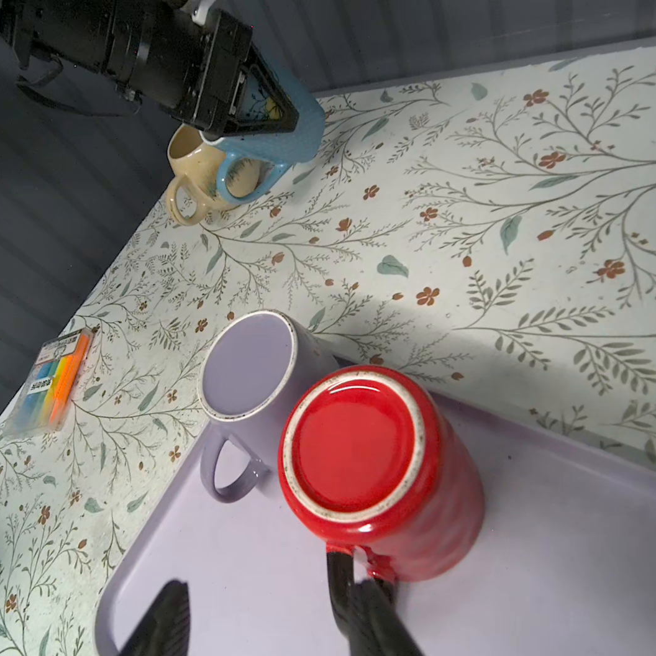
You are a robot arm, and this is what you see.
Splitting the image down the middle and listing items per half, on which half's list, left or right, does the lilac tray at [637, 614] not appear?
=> Left
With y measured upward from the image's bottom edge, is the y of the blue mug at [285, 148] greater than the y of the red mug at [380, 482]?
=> Yes
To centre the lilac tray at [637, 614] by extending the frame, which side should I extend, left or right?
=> Right
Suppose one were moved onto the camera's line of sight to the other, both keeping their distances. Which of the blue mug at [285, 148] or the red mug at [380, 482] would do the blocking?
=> The red mug
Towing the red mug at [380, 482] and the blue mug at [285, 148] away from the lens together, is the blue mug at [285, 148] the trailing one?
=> No
